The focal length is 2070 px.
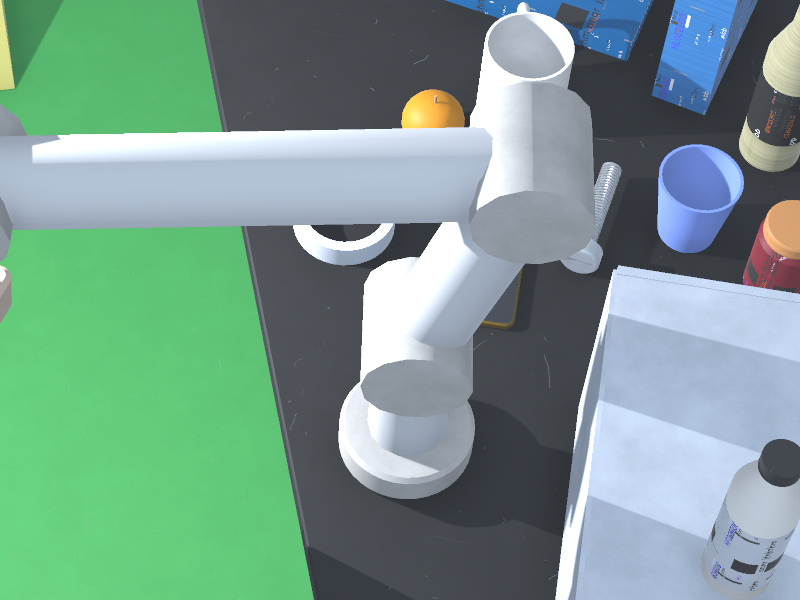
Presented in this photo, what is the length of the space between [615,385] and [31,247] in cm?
143.3

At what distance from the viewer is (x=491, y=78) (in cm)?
196.6

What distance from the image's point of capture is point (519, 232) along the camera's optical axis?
1472mm

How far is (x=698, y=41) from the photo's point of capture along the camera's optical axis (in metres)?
1.969

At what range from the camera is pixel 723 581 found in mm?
1502

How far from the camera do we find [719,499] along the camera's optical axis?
1.562 meters

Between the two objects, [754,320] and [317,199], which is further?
[754,320]

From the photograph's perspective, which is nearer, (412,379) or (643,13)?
(412,379)

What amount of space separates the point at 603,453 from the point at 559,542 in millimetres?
220

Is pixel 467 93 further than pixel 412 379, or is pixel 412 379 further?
pixel 467 93

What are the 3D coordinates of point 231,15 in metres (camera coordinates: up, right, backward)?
(0.286, -0.169, -2.084)

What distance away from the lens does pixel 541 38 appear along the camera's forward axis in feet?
6.594

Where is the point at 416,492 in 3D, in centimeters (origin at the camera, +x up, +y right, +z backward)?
(-16.5, 1.4, -177.9)

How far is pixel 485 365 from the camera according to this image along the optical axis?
1872mm

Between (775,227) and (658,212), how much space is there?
129 millimetres

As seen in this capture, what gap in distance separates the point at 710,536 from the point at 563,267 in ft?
1.595

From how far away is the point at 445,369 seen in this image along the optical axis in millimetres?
1628
